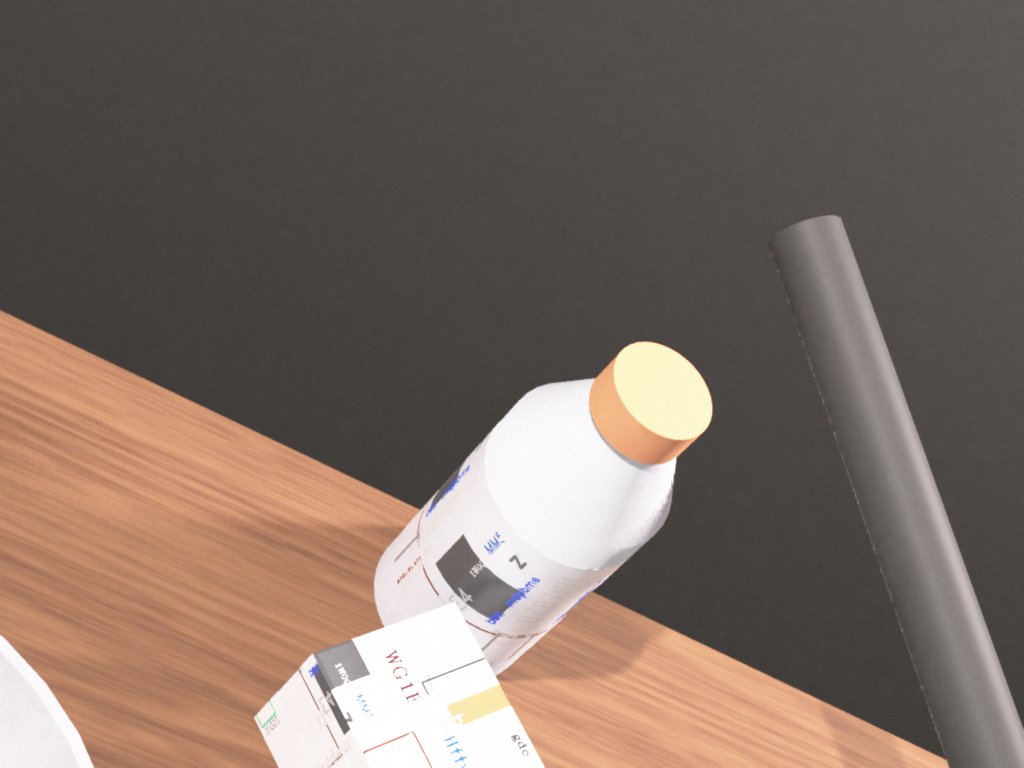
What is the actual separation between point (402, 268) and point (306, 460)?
39.2cm

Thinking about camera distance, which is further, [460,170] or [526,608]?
[460,170]

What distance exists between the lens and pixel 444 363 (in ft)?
3.308

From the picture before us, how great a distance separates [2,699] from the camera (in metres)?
0.434

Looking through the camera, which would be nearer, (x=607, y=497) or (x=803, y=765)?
(x=607, y=497)

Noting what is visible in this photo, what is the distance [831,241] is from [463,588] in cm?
14.3

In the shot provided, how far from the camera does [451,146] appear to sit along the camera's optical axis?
89.1 cm

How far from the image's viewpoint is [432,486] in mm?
1091

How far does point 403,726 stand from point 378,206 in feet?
1.568

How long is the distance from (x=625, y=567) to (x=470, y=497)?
24.04 inches

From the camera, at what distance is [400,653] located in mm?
501

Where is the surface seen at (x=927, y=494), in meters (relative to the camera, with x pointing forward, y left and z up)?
(0.505, -0.114, -0.030)

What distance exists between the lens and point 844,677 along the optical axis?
1157mm

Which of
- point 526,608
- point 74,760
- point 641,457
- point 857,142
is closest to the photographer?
point 74,760

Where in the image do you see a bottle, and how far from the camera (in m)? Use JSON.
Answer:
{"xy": [549, 502], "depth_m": 0.491}

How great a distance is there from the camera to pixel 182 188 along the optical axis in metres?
0.946

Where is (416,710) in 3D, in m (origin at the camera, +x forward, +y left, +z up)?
(0.493, 0.025, -0.087)

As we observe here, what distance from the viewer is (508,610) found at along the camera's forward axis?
0.524m
